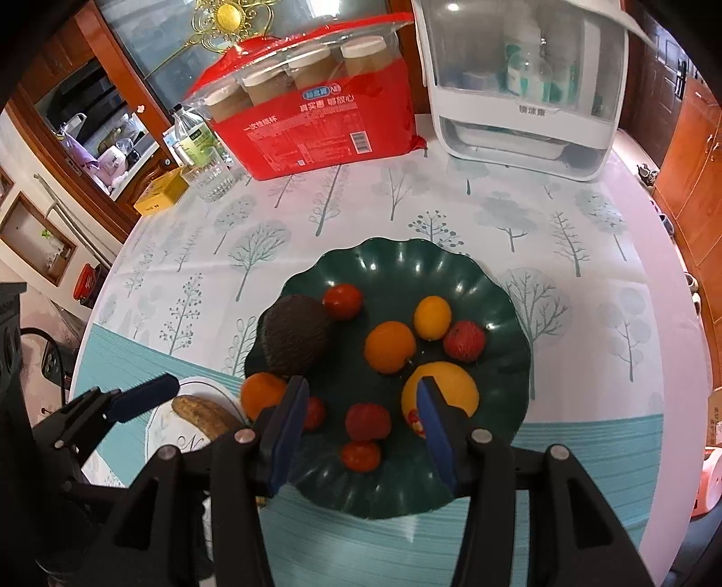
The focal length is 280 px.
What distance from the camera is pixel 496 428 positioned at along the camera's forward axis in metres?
0.17

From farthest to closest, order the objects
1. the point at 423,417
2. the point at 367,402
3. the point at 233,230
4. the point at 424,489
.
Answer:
the point at 233,230 → the point at 367,402 → the point at 424,489 → the point at 423,417

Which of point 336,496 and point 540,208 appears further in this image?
point 540,208

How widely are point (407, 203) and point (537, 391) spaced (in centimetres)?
24.9

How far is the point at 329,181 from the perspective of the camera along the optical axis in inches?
14.61

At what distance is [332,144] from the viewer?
0.34 m

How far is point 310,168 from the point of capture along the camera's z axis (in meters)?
0.39

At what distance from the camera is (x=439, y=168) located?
0.33 m

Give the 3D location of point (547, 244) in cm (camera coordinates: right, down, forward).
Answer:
(20.0, -7.1, 24.3)

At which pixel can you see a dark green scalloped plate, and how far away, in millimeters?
(393, 257), 256 millimeters

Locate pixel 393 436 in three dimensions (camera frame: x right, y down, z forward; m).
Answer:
(0.025, 0.098, 0.200)

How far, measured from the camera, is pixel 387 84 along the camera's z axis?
0.25m

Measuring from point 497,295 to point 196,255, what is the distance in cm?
42.3

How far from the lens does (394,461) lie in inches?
7.43

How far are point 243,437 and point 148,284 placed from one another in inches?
19.07

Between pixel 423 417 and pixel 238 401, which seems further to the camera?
pixel 238 401

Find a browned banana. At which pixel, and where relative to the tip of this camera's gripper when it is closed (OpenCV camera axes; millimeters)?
(202, 413), offset (-155, 63, 92)

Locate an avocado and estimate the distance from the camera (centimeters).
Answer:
(296,336), 20.7 centimeters

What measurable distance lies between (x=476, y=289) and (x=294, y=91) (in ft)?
1.03

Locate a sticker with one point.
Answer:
(415, 422)

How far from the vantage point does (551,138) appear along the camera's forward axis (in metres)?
0.23
